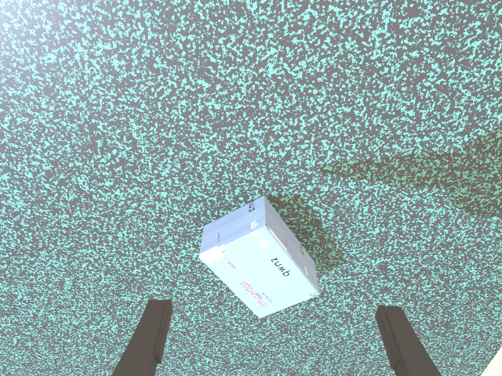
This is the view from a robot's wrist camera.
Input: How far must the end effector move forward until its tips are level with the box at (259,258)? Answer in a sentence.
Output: I'd say 65 mm.
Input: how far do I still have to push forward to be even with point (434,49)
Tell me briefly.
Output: 96 mm.
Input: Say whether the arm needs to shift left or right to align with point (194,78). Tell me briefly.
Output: Left, that's it.
